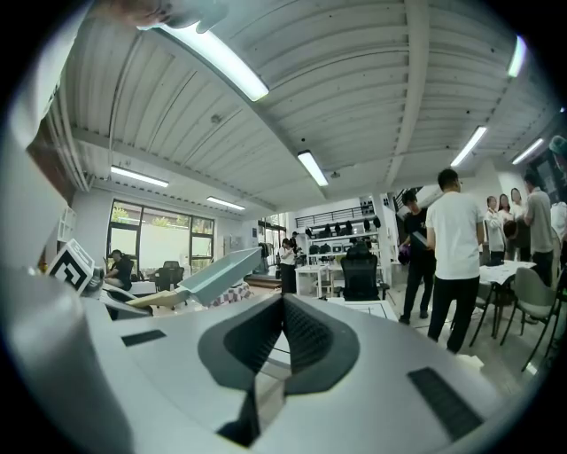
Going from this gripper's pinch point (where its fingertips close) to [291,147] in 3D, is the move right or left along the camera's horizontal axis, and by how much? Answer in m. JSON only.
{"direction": "right", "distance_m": 0.112}

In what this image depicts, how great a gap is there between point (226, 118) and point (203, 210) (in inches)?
138.32

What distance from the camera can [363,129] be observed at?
163.5 centimetres

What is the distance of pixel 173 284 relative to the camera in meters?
2.076

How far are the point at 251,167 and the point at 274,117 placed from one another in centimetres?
118.2

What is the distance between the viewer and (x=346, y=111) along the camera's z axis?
1.358 metres

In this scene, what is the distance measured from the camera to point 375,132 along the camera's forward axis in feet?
5.401

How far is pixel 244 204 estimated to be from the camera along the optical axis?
421.2 cm

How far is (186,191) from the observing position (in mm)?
3129

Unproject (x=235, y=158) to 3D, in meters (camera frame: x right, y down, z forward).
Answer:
(-0.926, -1.276, 2.208)

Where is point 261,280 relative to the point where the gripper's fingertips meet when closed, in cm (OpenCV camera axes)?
(-81.3, 179.0, 428.8)

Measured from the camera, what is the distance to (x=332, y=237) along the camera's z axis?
344.7 cm

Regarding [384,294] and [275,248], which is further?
[275,248]

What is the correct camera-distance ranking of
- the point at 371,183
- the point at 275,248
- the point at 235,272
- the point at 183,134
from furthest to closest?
the point at 275,248, the point at 371,183, the point at 183,134, the point at 235,272

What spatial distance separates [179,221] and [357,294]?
5054 millimetres

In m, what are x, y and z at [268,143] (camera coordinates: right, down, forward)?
(-0.267, -1.360, 1.930)

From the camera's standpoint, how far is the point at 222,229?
4669 mm

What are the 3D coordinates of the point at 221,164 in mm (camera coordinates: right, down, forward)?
(-1260, -1233, 2315)

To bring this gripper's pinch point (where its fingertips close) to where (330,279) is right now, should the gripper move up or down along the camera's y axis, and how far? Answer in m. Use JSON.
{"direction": "down", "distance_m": 1.203}

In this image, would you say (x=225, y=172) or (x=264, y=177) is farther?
(x=264, y=177)

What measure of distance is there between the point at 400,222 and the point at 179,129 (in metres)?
9.412

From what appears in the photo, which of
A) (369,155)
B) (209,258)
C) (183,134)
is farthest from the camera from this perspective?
(209,258)

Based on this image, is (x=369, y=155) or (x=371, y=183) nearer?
(x=369, y=155)

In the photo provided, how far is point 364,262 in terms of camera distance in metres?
1.648

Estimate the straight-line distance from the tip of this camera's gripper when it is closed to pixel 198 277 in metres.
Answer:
0.325

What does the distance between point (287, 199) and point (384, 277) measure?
3.613m

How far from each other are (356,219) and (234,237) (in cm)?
407.9
